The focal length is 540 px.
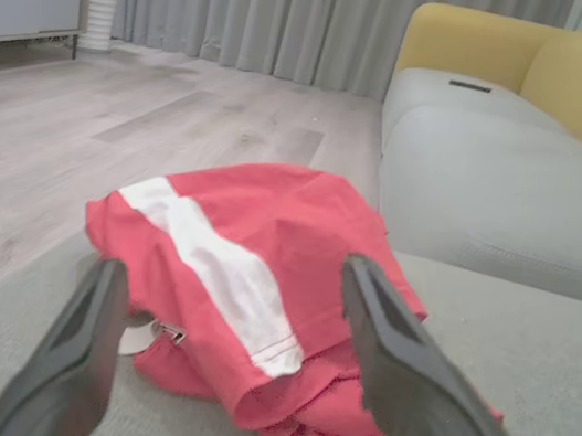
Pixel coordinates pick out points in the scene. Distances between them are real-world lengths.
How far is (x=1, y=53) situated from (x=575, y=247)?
2798mm

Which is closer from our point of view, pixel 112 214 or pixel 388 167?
pixel 112 214

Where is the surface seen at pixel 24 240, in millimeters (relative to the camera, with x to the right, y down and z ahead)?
(-556, 46, 1074)

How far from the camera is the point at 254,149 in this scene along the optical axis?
206.0 centimetres

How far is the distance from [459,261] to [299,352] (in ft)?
1.75

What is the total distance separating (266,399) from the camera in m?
0.26

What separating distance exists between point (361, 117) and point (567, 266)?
2460mm

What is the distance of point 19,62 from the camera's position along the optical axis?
2.54 meters

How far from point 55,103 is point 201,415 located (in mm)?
2041

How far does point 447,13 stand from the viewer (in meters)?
2.85

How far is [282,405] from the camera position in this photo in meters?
0.27

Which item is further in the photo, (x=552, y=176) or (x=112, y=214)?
(x=552, y=176)

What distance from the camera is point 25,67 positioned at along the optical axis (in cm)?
248.1

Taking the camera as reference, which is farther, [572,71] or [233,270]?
[572,71]

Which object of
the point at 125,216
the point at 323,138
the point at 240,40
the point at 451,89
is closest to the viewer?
the point at 125,216

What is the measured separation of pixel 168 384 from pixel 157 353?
0.02 metres

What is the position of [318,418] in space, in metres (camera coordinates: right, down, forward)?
(0.013, 0.098, 0.265)

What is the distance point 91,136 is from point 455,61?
75.89 inches

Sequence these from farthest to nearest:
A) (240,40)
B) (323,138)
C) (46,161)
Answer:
(240,40) → (323,138) → (46,161)

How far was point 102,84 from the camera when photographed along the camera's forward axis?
8.146ft

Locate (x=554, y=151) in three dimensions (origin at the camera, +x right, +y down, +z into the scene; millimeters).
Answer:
(564, -143, 1226)

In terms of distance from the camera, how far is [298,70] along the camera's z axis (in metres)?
3.81

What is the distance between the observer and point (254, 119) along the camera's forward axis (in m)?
2.51
